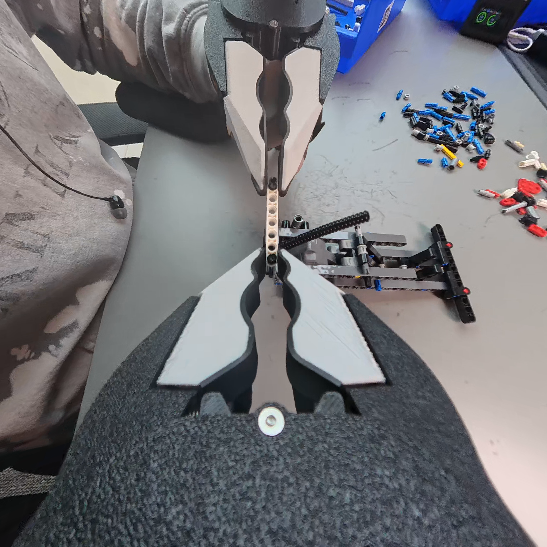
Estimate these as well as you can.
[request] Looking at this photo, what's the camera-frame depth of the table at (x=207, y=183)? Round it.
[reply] 27 cm
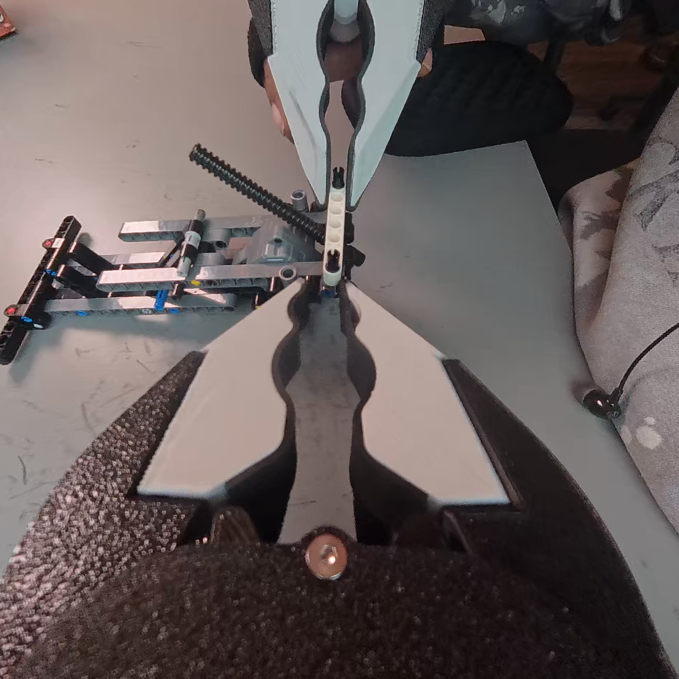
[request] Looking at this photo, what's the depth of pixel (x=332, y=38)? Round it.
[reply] 18 cm
